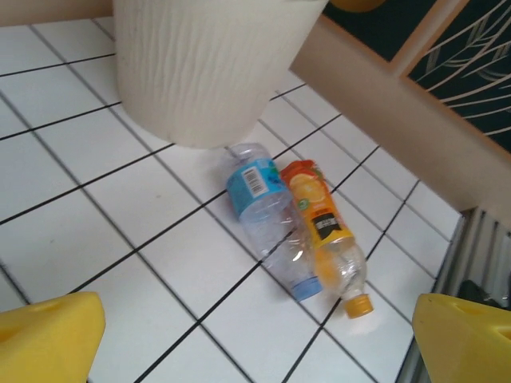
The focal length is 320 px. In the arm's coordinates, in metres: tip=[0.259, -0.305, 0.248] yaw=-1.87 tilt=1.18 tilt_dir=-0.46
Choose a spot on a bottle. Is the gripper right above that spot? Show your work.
Bottle: at (339, 259)
Going straight down, the gripper lands: below the picture
Offset right in the picture ≈ 0.168 m
Offset up in the picture ≈ 0.136 m
Picture right, in the arm's axes = (cos(yaw), sin(yaw)) = (cos(-1.87), sin(-1.87)) = (-0.295, -0.956)
Picture up, in the arm's axes = (-sin(yaw), cos(yaw)) = (0.956, -0.295)
Move = offset right * picture right + offset up * picture up = 0.168 * (-0.295, -0.956) + 0.136 * (0.956, -0.295) = (0.080, -0.201) m
New position = tip + move = (0.259, -0.305) + (0.080, -0.201) = (0.339, -0.506) m
Distance to move = sqrt(0.080^2 + (-0.201)^2) = 0.216 m
Lined up (within 0.02 m)? 0.216 >= 0.02, so no
